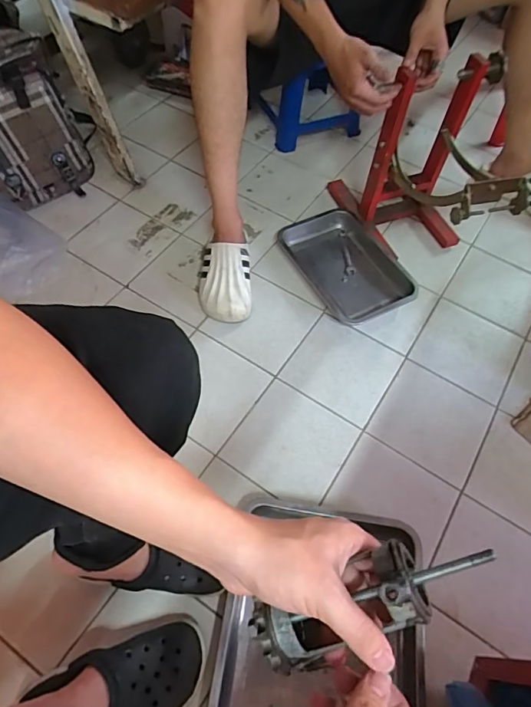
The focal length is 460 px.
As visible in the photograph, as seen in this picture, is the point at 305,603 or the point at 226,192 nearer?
the point at 305,603

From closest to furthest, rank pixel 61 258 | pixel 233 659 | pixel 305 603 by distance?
pixel 305 603
pixel 233 659
pixel 61 258

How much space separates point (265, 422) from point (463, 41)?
1453 millimetres

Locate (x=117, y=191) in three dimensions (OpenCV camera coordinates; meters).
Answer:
(-0.378, -0.415, 1.168)

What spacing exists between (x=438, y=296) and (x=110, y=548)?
0.812 m

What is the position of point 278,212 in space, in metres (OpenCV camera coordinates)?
(0.032, -0.351, 1.137)

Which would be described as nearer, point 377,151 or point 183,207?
point 377,151

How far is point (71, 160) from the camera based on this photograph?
3.502ft

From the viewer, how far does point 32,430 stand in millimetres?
263

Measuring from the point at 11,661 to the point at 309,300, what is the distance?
0.797 metres

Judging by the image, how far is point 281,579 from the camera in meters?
0.276

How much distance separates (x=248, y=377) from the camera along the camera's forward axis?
2.969 feet

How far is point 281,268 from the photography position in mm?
1043

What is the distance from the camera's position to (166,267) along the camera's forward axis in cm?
104.0

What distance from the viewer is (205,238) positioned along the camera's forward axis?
108.0 centimetres

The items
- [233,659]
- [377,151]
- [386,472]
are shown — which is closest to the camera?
[233,659]

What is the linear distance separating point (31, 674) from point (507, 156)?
1419 mm

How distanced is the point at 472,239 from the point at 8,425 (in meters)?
1.070

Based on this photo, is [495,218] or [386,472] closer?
[386,472]

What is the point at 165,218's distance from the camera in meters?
1.109

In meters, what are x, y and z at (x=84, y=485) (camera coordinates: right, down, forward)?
(-0.108, 0.079, 0.273)

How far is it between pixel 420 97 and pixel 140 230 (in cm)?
89.1

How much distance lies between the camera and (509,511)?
0.775 metres
